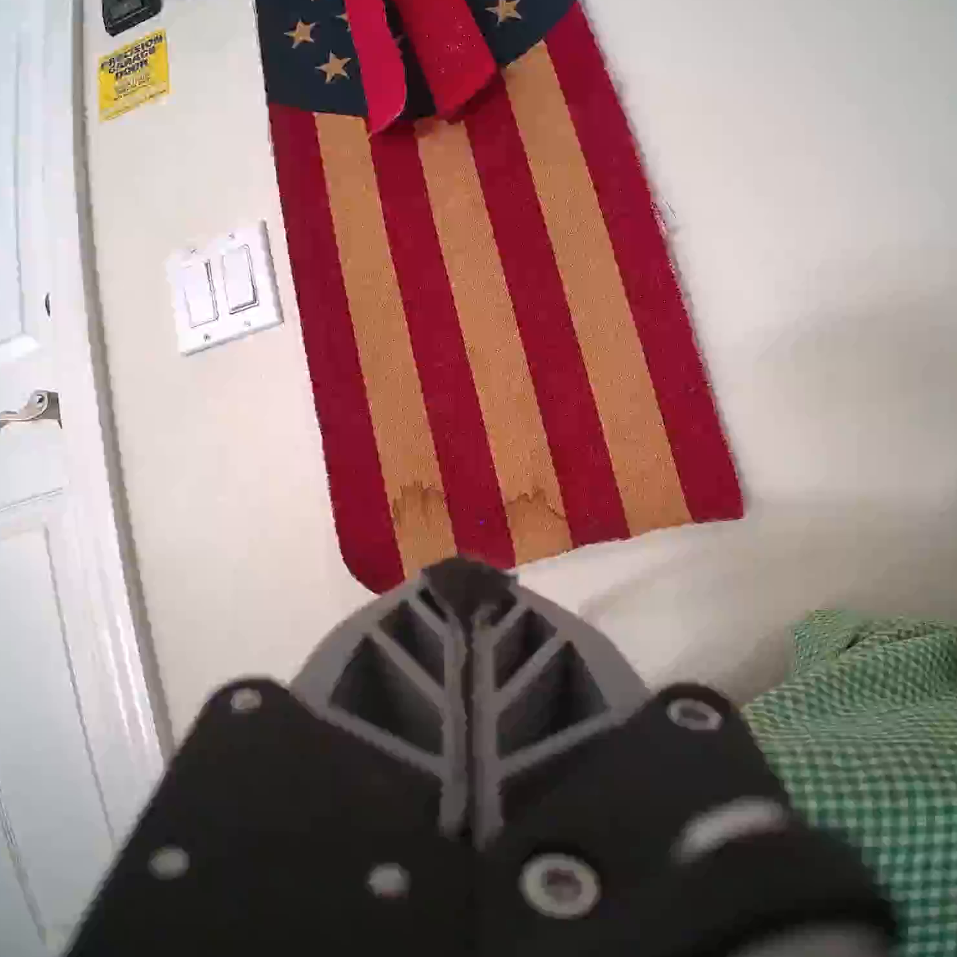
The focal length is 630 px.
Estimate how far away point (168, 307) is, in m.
0.640
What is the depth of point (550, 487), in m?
0.537
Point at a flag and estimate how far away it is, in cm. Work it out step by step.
Location: (517, 406)
Opposite edges: (292, 267), (648, 189)
Apparent span = √((648 - 292)² + (267 - 189)²) = 364 px
Real span ≈ 34.1 cm
Distance = focal length · real span / apparent span = 630 · 34.1 / 364 = 59.0 cm
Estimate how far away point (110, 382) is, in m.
0.646
